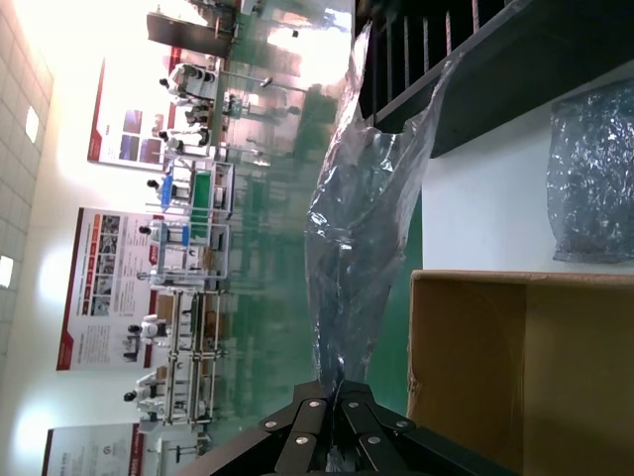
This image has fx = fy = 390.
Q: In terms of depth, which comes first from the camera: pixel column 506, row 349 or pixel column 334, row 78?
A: Pixel column 506, row 349.
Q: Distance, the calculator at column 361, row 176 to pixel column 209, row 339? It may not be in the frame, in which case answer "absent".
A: absent
